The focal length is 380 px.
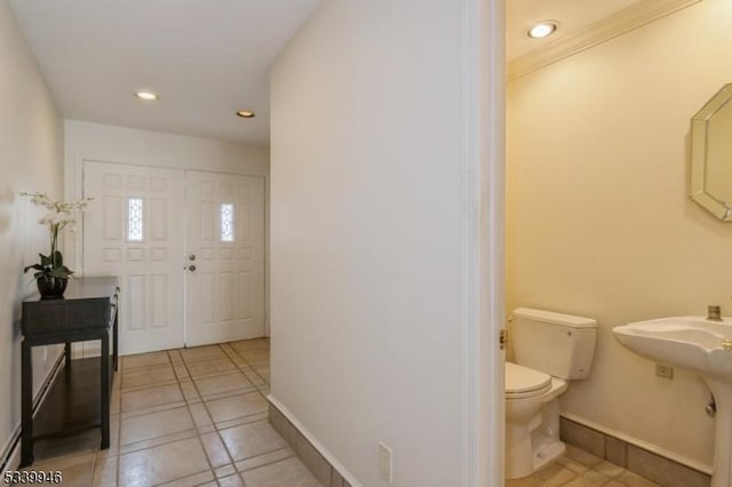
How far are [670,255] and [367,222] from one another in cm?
150

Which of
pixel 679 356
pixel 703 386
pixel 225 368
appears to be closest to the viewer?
pixel 679 356

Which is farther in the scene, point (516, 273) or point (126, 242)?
point (126, 242)

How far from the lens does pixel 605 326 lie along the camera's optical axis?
2092 mm

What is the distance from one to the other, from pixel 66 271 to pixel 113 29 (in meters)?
1.37

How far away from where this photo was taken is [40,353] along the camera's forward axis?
2.62 metres

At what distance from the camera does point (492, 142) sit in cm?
112

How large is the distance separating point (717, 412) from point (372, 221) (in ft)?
5.28

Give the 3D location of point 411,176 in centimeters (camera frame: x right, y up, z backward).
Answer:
(16, 23, -133)

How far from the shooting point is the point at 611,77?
2.05 meters

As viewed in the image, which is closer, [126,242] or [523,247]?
[523,247]

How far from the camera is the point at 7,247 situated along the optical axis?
1.91 meters

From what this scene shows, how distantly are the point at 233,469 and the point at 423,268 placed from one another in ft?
5.13

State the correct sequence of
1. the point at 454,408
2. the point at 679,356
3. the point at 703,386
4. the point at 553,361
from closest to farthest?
the point at 454,408, the point at 679,356, the point at 703,386, the point at 553,361

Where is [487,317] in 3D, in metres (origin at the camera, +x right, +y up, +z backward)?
(0.36, -0.22, -1.11)

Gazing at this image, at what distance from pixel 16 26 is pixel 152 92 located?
3.12 feet

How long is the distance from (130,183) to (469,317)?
4016mm

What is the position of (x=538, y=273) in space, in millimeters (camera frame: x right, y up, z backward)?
(1094, -193, -2422)

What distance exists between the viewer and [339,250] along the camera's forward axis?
1754 millimetres

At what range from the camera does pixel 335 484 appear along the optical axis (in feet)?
5.66

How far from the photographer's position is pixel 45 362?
9.05 feet

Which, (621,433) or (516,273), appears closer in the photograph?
(621,433)

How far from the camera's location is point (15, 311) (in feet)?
6.68
